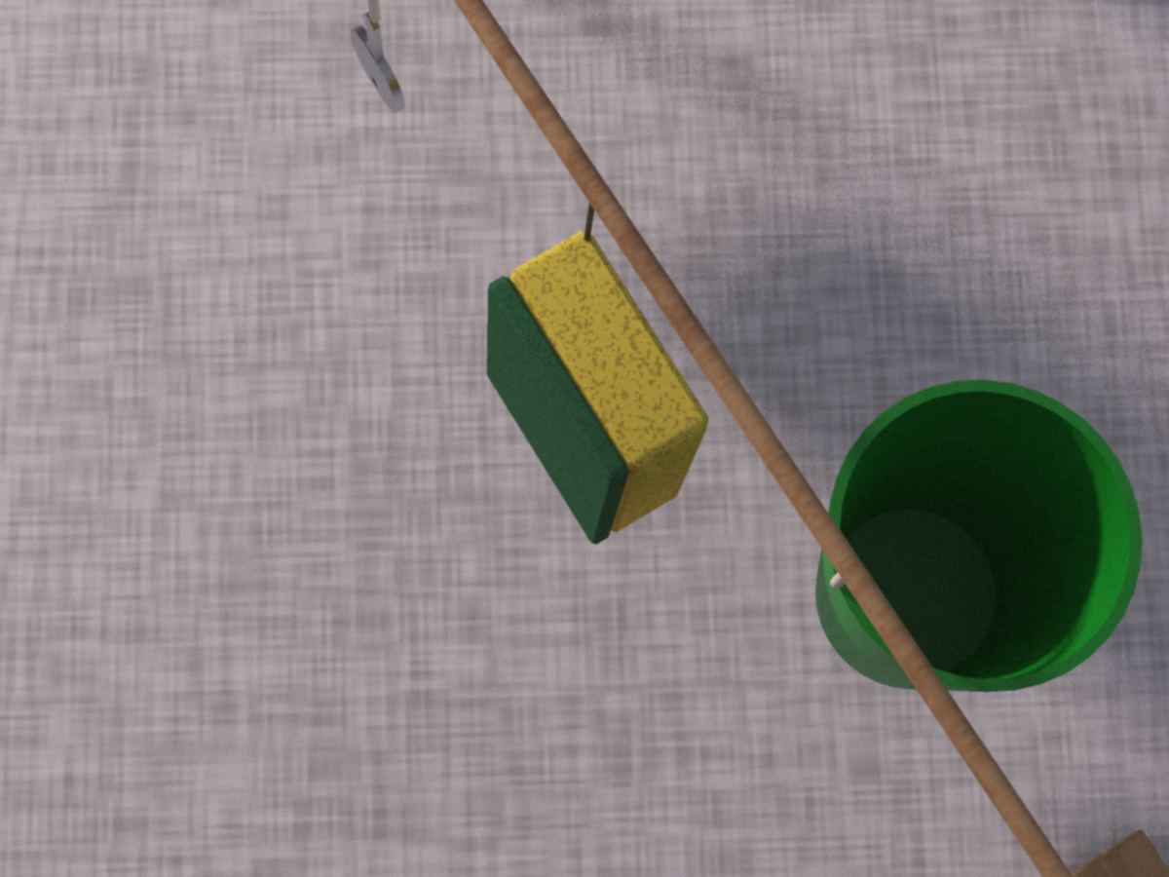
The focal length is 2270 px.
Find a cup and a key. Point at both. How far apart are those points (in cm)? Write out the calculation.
Cup: pixel (983, 537), depth ≈ 64.5 cm
Key: pixel (376, 63), depth ≈ 70.4 cm
Offset in the image plane ≈ 22.9 cm
Depth offset = 70.4 - 64.5 = 5.9 cm
Straight-line distance = sqrt(offset in the image plane^2 + depth offset^2) = sqrt(22.9^2 + 5.9^2) = 23.6 cm
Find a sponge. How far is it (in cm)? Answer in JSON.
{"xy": [591, 386], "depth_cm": 57.7}
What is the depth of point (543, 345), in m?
0.579
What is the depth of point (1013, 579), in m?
0.634
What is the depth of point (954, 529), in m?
0.652
